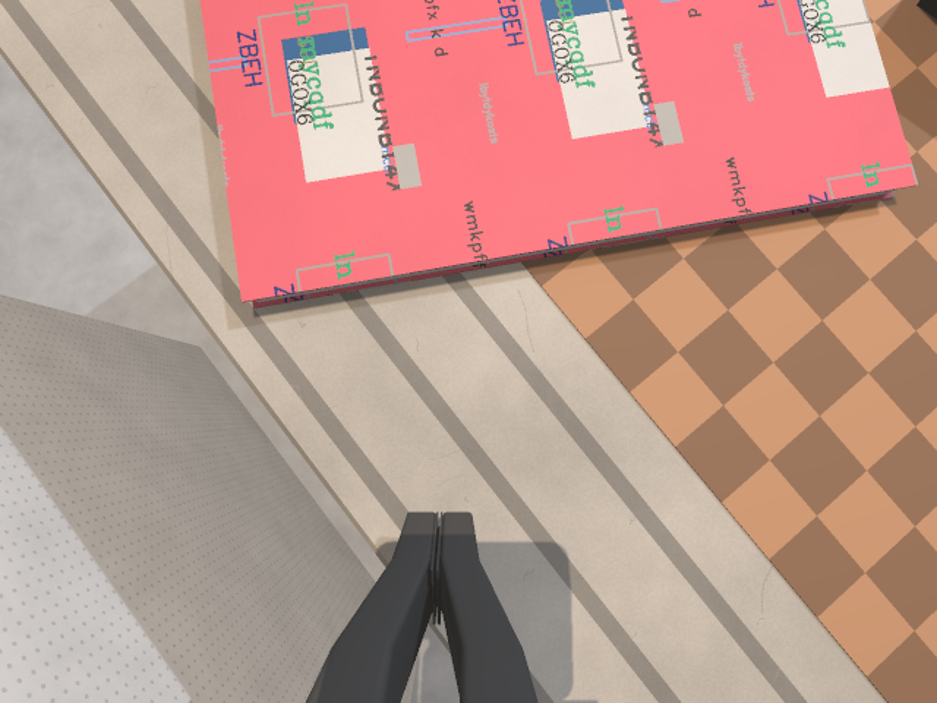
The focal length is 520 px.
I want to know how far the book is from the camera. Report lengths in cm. The book has a depth from the camera of 16.9 centimeters.
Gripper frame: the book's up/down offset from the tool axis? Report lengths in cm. In end-effector coordinates, the vertical delta from the gripper's pointing axis to the book is 11.0 centimeters up.
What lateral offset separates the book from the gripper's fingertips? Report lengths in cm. The side-to-side move that centers the gripper on the book is 2.8 centimeters to the right.
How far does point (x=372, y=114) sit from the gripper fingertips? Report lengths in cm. From the end effector fingertips to point (x=372, y=114) it is 13.4 centimeters.
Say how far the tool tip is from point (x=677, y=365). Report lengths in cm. From the fingertips, the distance to point (x=677, y=365) comes to 9.3 centimeters.
